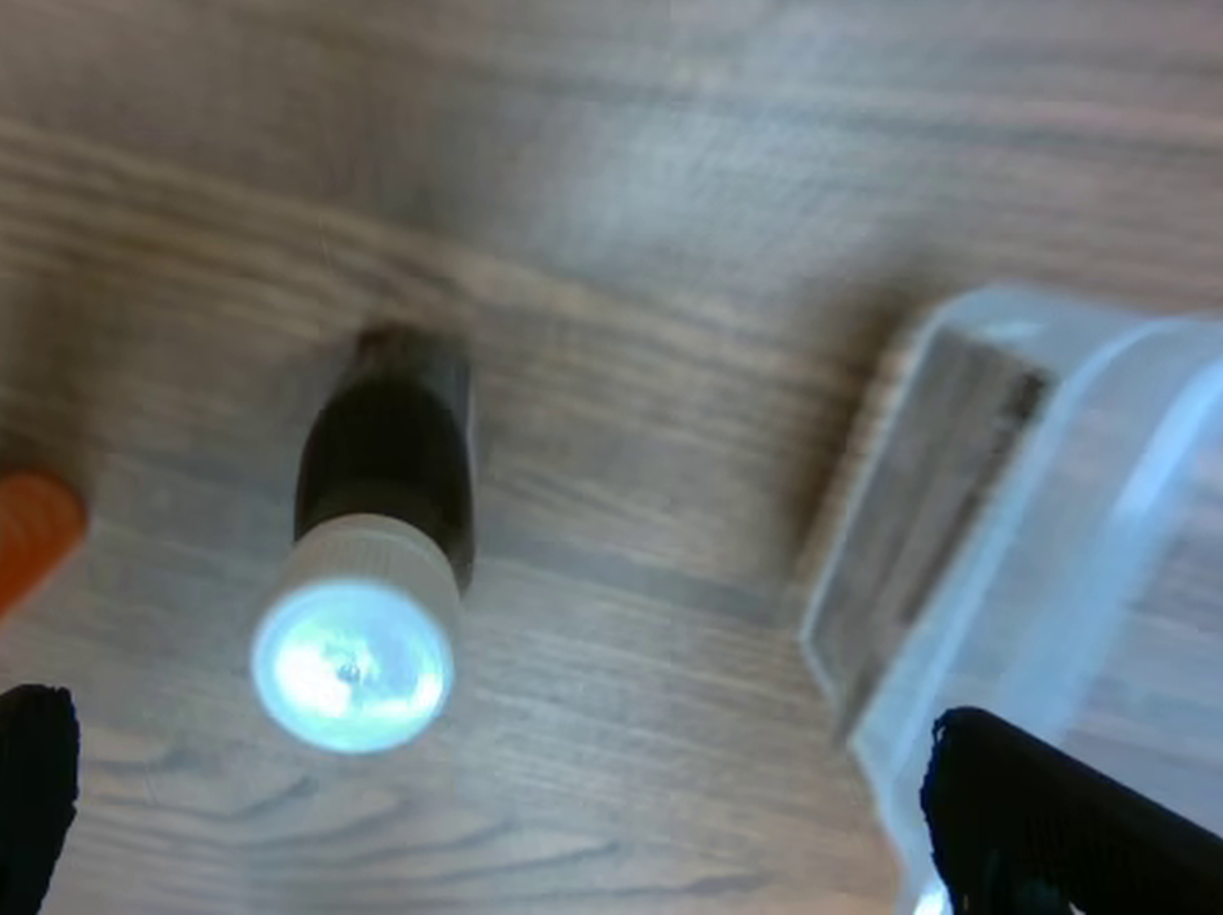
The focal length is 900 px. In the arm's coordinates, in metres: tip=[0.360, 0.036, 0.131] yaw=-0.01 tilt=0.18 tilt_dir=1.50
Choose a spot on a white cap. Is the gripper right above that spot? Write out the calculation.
White cap: pixel (350, 649)
Spot straight below the gripper: (490, 406)
Error right in the picture ≈ -0.019 m
Error up in the picture ≈ -0.005 m
Picture right, in the arm's axes = (cos(yaw), sin(yaw)) = (cos(-0.01), sin(-0.01)) = (1.000, -0.010)
Picture up, in the arm's axes = (-sin(yaw), cos(yaw)) = (0.010, 1.000)
Move = error right × picture right + error up × picture up = -0.019 × (1.000, -0.010) + (-0.005) × (0.010, 1.000) = (-0.019, -0.005) m
New position = tip + move = (0.360, 0.036) + (-0.019, -0.005) = (0.341, 0.031) m
Length of the move = √((-0.019)² + (-0.005)²) = 0.01965 m
Lined up (within 0.02 m)? 0.01965 < 0.02, so yes
